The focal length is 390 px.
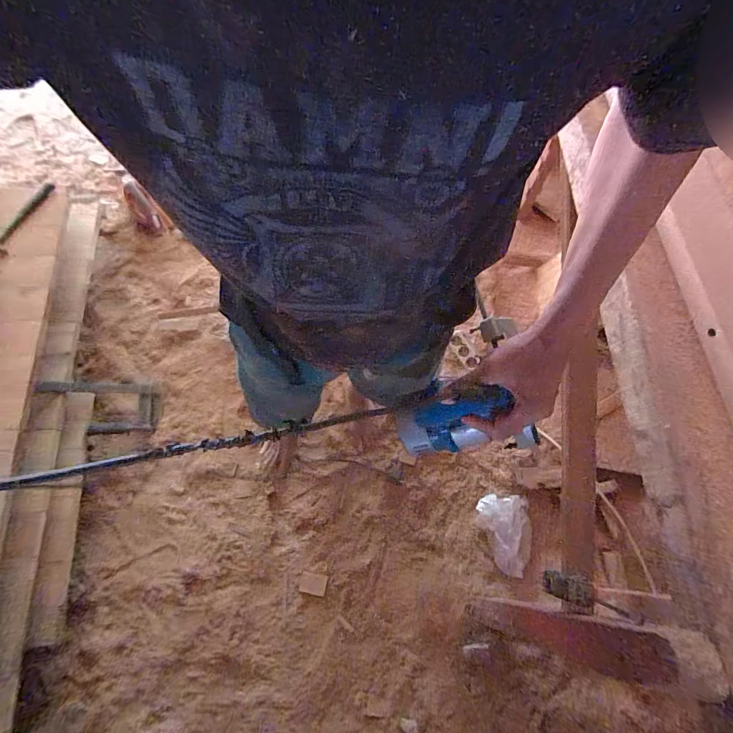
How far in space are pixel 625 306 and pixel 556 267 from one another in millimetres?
745

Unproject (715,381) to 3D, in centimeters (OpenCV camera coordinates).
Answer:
(45.6, 2.0, 51.3)

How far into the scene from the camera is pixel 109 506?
1.16 metres

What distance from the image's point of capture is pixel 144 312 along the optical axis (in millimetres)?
1355

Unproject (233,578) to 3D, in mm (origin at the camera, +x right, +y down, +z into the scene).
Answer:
(-364, 579, 1071)

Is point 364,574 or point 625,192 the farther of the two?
point 364,574

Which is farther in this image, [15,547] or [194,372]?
[194,372]

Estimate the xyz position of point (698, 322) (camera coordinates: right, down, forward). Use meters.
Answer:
(0.454, -0.061, 0.537)

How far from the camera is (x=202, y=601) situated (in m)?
1.05

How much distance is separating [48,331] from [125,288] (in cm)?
35.0

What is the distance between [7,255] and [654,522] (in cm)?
155.4

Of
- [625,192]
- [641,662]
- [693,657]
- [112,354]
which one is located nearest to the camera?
[625,192]

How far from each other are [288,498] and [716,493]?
978 mm

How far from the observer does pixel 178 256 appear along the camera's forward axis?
1.42 m

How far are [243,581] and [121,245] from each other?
1.21 meters

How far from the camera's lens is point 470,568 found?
1.08m

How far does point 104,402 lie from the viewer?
1221mm

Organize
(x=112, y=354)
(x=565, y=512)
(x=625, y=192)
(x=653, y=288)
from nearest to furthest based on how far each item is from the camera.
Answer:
(x=625, y=192) → (x=653, y=288) → (x=565, y=512) → (x=112, y=354)

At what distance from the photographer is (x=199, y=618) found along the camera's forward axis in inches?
40.87

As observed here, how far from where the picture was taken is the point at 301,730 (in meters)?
0.95

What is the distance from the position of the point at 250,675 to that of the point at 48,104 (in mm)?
2131

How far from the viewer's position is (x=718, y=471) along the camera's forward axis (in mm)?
476
